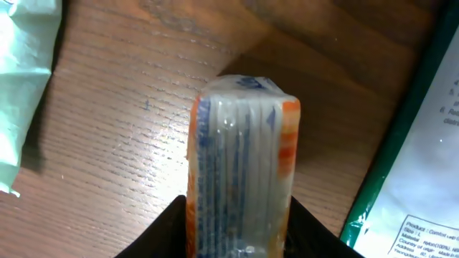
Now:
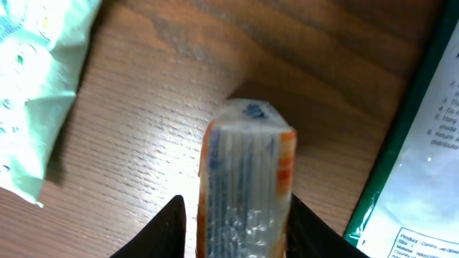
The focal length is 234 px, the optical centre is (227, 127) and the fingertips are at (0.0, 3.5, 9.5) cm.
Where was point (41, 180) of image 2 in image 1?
[16, 167]
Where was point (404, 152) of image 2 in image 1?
[412, 133]
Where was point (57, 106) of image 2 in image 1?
[29, 84]
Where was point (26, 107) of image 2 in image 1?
out of view
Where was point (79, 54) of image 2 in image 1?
[51, 25]
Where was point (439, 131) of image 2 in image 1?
[453, 109]
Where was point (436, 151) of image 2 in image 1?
[449, 131]
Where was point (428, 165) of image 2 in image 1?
[439, 148]
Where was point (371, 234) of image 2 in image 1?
[375, 222]
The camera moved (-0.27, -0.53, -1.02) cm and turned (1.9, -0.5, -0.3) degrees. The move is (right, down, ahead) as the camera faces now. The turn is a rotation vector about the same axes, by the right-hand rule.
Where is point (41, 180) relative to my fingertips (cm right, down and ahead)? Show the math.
Match in image 1: (16, 167)
Lens distortion: small
Corrected for the turn = (16, 167) rotated by (-1.9, 0.5, 0.3) degrees = (18, 174)
Parallax in x = 18 - 41 = -23 px
Pixels from centre = 18 - 227 = -209 px
Depth = (focal length * move right - pixels from centre * move ahead) / parallax = (234 * (-0.27) - (-209) * (-1.02)) / (-23) = (-63.18 - 213.18) / (-23) = -276.36 / (-23) = 12.0 cm
Right of the camera: about -9.7 cm
Down from the camera: about 2.7 cm
Offset = (right, down, depth) - fingertips = (-9.7, 2.7, 12.0) - (0.0, 3.5, 9.5) = (-9.7, -0.8, 2.5) cm
Between the fingers? no
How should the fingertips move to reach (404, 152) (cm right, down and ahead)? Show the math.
Match in image 1: (412, 133)
Lens distortion: small
Corrected for the turn = (412, 133) rotated by (-1.9, 0.5, 0.3) degrees = (416, 142)
Parallax in x = 416 - 404 = 12 px
Pixels from centre = 416 - 227 = 189 px
Depth = (focal length * move right - pixels from centre * move ahead) / parallax = (234 * (-0.27) - 189 * (-1.02)) / 12 = (-63.18 - (-192.78)) / 12 = 129.6 / 12 = 10.8 cm
Right of the camera = (x - centre x) * depth / focal length = (404 - 227) * 10.8 / 234 = 8.2 cm
Down from the camera = (y - centre y) * depth / focal length = (152 - 127) * 10.8 / 234 = 1.2 cm
Offset = (right, down, depth) - fingertips = (8.2, 1.2, 10.8) - (0.0, 3.5, 9.5) = (8.2, -2.3, 1.3) cm
Between the fingers? no
